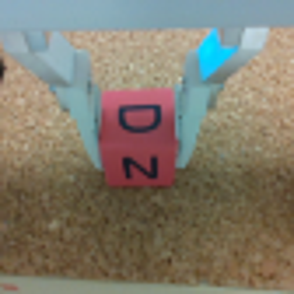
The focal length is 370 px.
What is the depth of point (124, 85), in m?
0.227
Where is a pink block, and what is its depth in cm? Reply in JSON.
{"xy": [141, 141], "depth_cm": 16.4}
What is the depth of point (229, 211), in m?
0.179
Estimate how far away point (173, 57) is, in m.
0.239
